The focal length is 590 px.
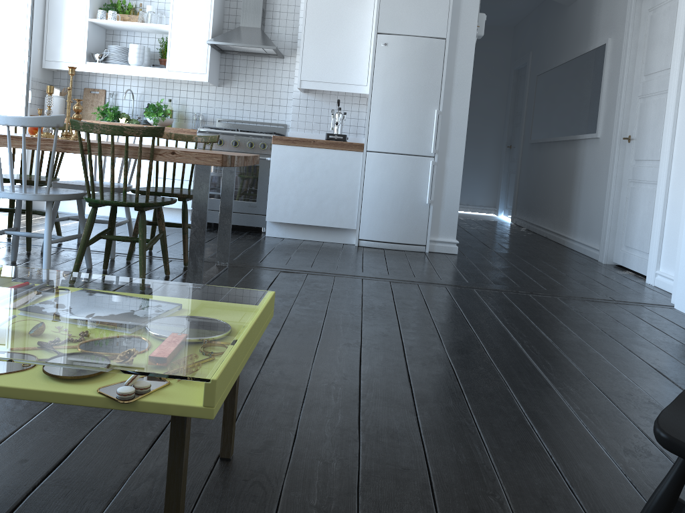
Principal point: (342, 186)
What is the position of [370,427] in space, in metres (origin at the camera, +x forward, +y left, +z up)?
(1.68, -0.08, -0.69)

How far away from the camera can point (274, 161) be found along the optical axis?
503 centimetres

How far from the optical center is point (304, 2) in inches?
207

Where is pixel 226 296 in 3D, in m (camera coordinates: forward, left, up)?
(5.53, 1.09, -1.04)

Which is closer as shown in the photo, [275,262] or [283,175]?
[275,262]

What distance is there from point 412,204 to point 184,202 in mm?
2066

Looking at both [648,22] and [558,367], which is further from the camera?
[648,22]

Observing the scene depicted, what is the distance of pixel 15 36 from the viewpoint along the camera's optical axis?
13.6 meters

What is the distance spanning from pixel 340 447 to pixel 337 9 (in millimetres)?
4351

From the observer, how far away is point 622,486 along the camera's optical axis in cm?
147

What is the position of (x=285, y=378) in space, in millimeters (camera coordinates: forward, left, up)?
(1977, 192, -645)

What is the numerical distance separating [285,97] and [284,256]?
2105mm

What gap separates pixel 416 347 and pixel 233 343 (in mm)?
6073

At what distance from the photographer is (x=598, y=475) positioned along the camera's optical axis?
1.51 m

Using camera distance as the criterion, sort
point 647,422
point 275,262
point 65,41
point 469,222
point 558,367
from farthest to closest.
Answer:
point 469,222, point 65,41, point 275,262, point 558,367, point 647,422

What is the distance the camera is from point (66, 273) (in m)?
4.88

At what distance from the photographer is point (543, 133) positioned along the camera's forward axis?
7452mm

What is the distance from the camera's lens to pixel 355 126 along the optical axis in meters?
5.68

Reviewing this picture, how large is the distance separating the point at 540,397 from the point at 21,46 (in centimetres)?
1441

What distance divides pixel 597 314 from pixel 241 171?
314 centimetres

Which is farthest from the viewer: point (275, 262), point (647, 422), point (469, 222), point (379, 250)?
point (469, 222)

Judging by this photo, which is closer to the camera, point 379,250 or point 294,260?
point 294,260

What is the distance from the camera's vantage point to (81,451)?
1.42m
